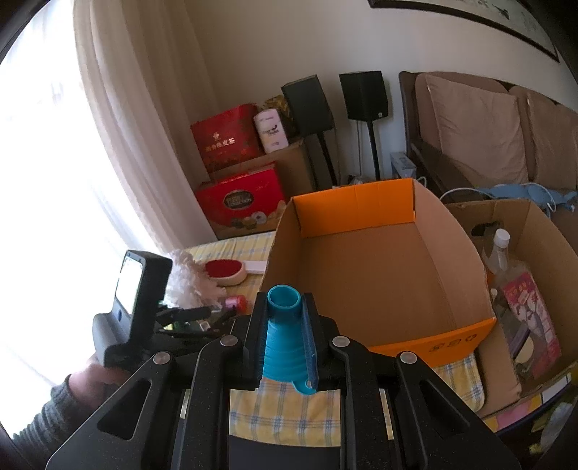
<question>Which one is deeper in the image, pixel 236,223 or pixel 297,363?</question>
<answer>Pixel 236,223</answer>
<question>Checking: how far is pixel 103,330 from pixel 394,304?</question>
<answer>0.351 m</answer>
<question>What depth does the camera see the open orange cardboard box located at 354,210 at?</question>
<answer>0.399 m</answer>
